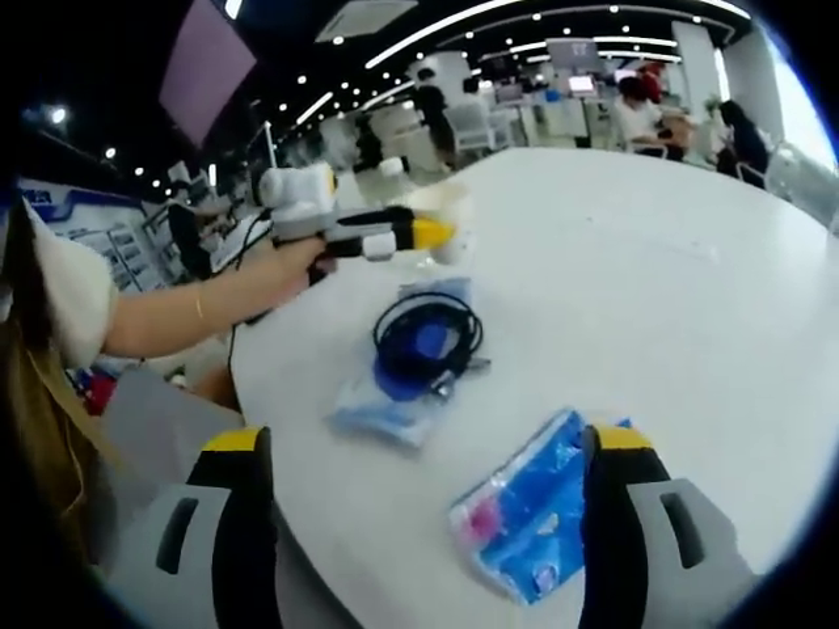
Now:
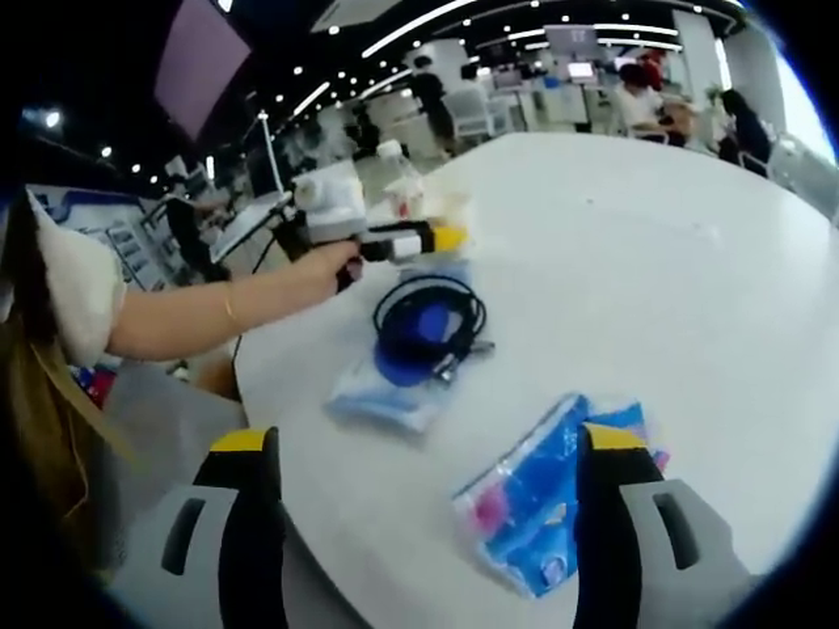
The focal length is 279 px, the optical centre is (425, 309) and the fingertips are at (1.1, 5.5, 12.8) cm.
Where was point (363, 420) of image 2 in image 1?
[361, 434]
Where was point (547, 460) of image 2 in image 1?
[540, 473]
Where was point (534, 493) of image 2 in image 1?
[526, 504]
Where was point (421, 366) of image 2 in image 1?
[419, 381]
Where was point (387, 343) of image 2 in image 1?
[386, 359]
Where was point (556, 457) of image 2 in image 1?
[549, 470]
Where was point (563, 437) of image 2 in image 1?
[555, 451]
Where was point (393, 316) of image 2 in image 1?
[392, 333]
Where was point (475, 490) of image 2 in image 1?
[470, 502]
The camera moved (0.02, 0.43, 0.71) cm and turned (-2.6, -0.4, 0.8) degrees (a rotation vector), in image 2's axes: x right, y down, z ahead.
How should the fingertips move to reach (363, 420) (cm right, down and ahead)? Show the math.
Match in image 1: (361, 434)
Lens distortion: small
Without the rotation = (361, 434) rotated by (2.6, 0.4, -0.8) degrees = (366, 420)
Disparity in x = 366 - 363 = 3 px, too small to triangulate
Depth ≈ 24.4 cm
Right of the camera ≈ -5.9 cm
Down from the camera ≈ 10.6 cm
Offset = (right, down, depth) - fingertips = (-5.9, 10.6, 24.4) - (1.1, 5.5, 12.8) = (-7.0, 5.1, 11.6) cm
Between the fingers? no
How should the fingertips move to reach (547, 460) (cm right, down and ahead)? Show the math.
Match in image 1: (540, 473)
Lens distortion: too large to triangulate
Depth ≈ 15.7 cm
Right of the camera ≈ 8.4 cm
Down from the camera ≈ 10.4 cm
Offset = (right, down, depth) - fingertips = (8.4, 10.4, 15.7) - (1.1, 5.5, 12.8) = (7.3, 4.9, 2.9) cm
Between the fingers? no
